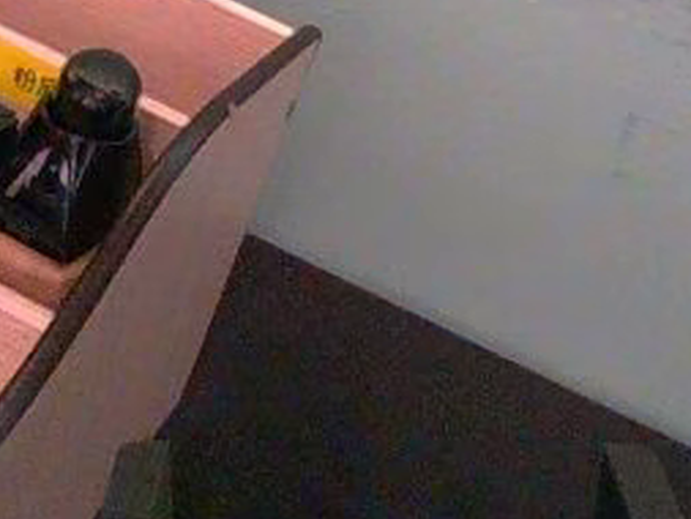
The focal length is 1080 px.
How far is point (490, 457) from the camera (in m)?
0.384
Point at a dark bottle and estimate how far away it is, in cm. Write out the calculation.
Location: (75, 173)
Opposite edges: (27, 244), (132, 69)
Apparent size = sqrt((132 - 27)**2 + (244 - 69)**2) = 204 px
Real size ~ 4.2 cm
Distance = focal length * real size / apparent size = 1080 * 4.2 / 204 = 22.2 cm
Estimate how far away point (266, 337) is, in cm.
40.0
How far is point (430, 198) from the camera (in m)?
0.436
